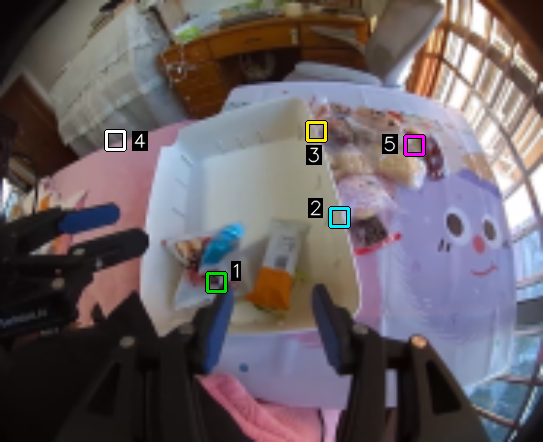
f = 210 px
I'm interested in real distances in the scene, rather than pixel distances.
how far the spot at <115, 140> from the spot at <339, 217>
75.2 inches
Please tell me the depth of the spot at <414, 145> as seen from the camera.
11.1 inches
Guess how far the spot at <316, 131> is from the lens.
9.4 inches
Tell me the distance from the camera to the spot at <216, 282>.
10.0 inches
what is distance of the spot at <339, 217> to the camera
8.2 inches
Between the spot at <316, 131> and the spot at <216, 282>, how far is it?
9.2 inches
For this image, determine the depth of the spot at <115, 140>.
49.1 inches
